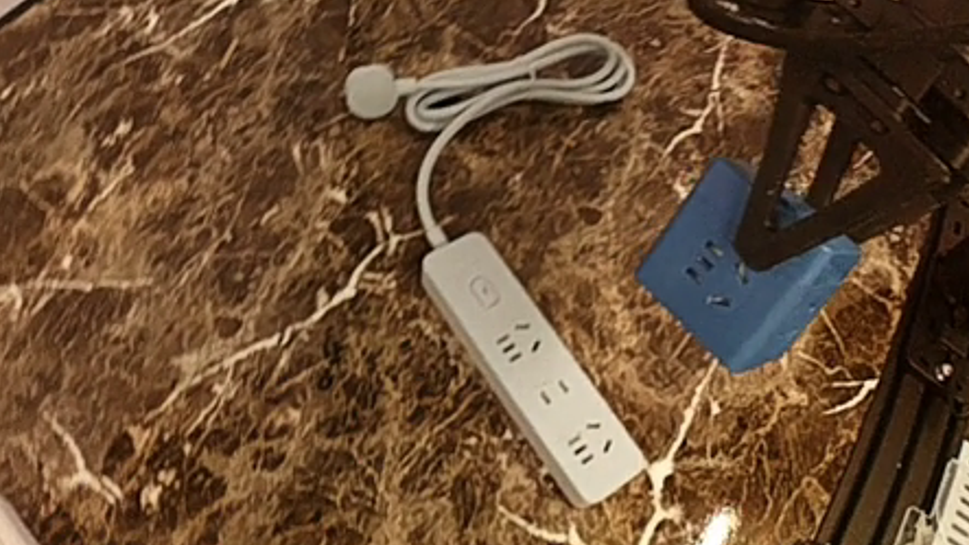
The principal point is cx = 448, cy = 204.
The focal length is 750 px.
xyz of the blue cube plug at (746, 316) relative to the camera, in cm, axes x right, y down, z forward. (10.8, 4.1, 25.6)
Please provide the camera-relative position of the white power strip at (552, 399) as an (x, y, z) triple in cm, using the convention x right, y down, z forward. (5.7, 10.8, 40.4)
